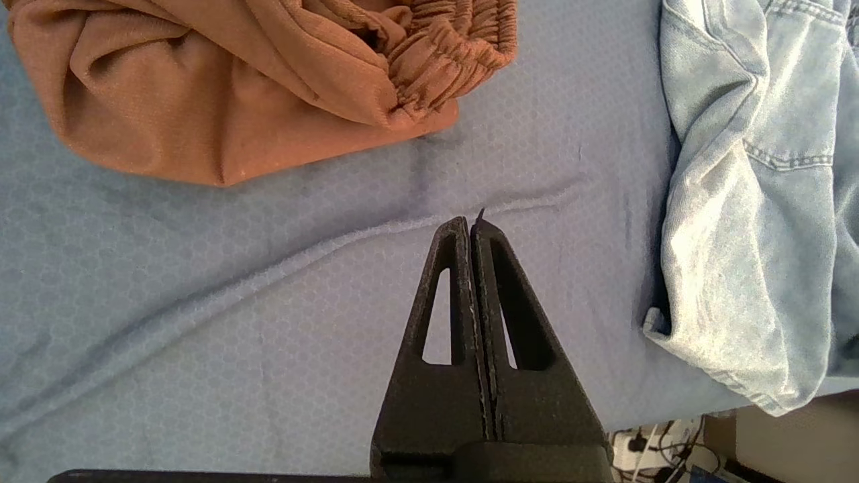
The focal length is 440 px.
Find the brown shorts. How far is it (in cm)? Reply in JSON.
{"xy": [234, 87], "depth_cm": 20.8}
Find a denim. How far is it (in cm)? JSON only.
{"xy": [738, 201], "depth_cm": 37.7}
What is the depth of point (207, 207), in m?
0.22
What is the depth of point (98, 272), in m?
0.20
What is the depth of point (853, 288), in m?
0.45
